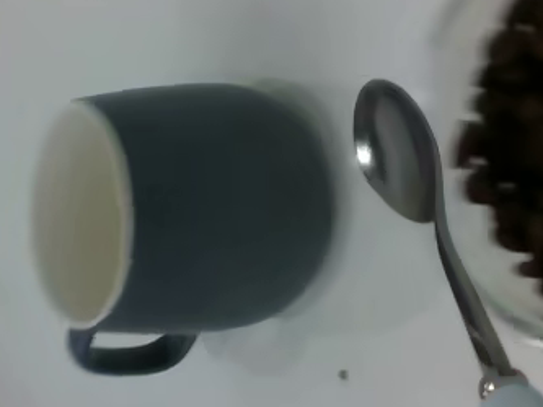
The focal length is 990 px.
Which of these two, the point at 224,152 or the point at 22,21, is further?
the point at 22,21

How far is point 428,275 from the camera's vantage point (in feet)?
1.057

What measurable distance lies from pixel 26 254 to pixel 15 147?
0.209 feet

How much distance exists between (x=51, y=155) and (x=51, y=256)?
0.122 feet

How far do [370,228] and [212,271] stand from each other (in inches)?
2.21

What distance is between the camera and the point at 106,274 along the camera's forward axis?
33.8cm

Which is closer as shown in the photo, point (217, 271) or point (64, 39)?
point (217, 271)

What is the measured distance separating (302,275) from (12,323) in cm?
29.0

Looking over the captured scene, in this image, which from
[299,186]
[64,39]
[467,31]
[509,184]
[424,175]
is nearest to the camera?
[424,175]

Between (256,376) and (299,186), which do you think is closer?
(299,186)

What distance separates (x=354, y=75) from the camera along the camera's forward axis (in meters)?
0.344

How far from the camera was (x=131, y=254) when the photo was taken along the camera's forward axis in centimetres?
30.9

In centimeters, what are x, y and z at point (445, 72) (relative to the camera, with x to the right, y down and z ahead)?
(5.3, -4.0, 31.3)

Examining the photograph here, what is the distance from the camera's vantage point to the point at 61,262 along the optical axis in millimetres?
355

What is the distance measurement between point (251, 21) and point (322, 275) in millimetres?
104

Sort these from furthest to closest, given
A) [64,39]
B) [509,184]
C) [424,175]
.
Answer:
[64,39]
[509,184]
[424,175]

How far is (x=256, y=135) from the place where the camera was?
13.47 inches

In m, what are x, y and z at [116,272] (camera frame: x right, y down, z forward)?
(-0.052, 0.023, 0.332)

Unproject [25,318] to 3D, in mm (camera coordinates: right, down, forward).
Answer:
(-145, 68, 574)

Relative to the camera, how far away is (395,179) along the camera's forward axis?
18.3 cm

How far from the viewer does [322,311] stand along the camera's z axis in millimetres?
363

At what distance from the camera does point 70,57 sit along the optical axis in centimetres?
51.0

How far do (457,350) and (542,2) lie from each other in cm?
13.7
